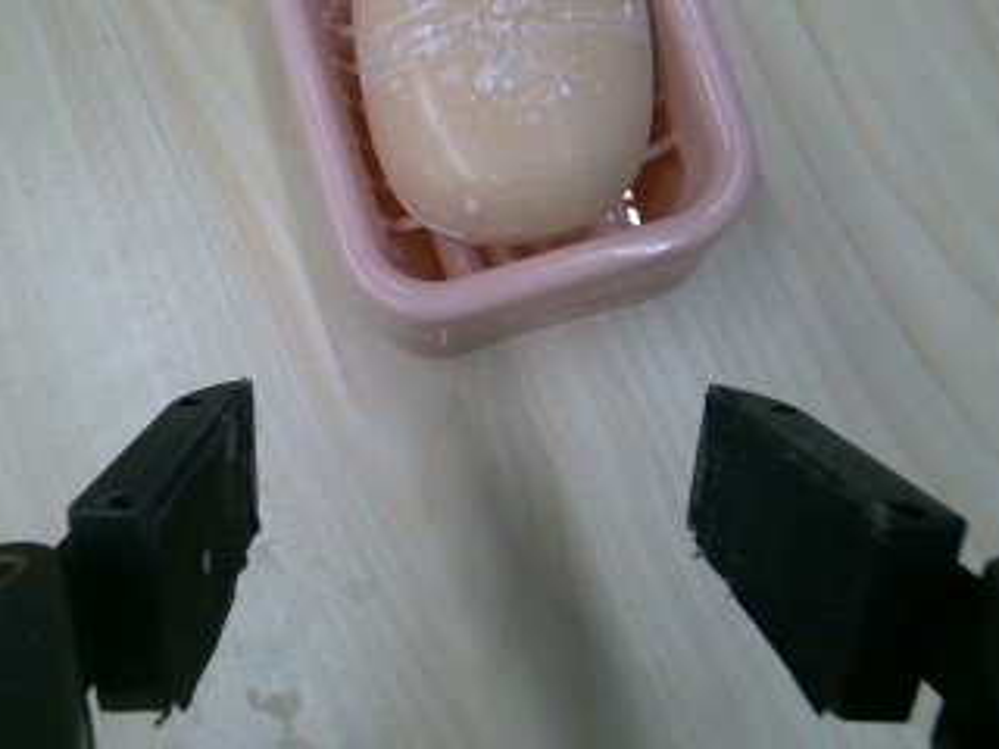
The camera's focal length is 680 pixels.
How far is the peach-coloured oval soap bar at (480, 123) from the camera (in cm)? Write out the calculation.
True span ≈ 5.4 cm
Edges: (369, 123), (647, 123)
Span in pixels = 647 - 369 = 278 px
Distance from the camera = focal length * true span / span in pixels = 680 * 5.4 / 278 = 13.2 cm
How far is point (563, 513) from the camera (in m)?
0.159
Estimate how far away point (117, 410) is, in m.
0.169
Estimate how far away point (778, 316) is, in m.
0.161
